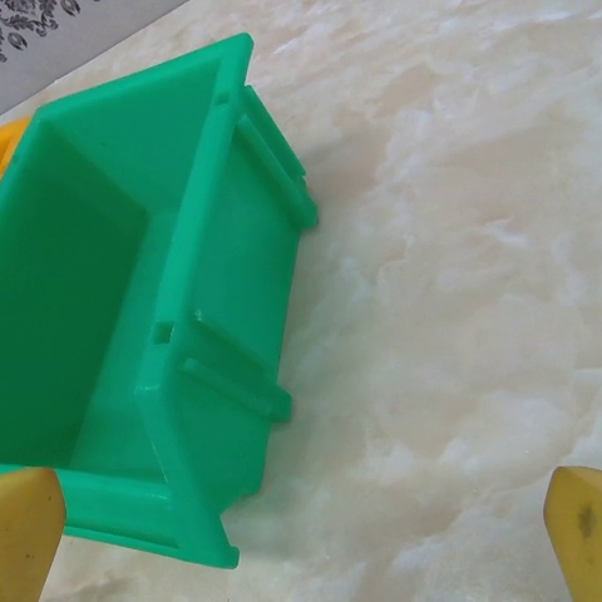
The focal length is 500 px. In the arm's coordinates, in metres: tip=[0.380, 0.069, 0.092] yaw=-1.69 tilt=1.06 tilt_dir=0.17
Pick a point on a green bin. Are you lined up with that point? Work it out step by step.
Green bin: at (233, 264)
Going straight down, the gripper lands at: (418, 535)
Error right in the image ~ -0.040 m
Error up in the image ~ 0.083 m
Image right, in the arm's axes = (cos(yaw), sin(yaw)) = (cos(-1.69), sin(-1.69)) = (-0.119, -0.993)
Image up, in the arm's axes = (-sin(yaw), cos(yaw)) = (0.993, -0.119)
Move = error right * image right + error up * image up = -0.040 * (-0.119, -0.993) + 0.083 * (0.993, -0.119) = (0.087, 0.030) m
Goal = tip + move = (0.380, 0.069) + (0.087, 0.030) = (0.467, 0.099) m
Length of the move = sqrt(0.087**2 + 0.030**2) = 0.092 m
Lined up (within 0.02 m)? 0.092 >= 0.02, so no
